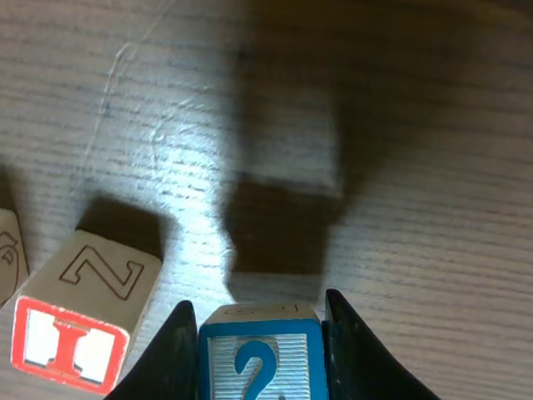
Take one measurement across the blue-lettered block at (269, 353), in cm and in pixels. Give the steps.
True size ~ 2.8 cm
Edges: (199, 353), (323, 353)
Apparent size = 323 - 199 = 124 px
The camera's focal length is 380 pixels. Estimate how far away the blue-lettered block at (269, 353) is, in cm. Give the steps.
Distance from the camera = focal length * true size / apparent size = 380 * 2.8 / 124 = 8.6 cm
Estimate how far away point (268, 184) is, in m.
0.105
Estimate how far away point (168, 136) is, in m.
0.101
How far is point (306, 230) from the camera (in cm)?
11.0
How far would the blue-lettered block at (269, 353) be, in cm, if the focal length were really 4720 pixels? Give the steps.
Distance from the camera = focal length * true size / apparent size = 4720 * 2.8 / 124 = 106.6 cm
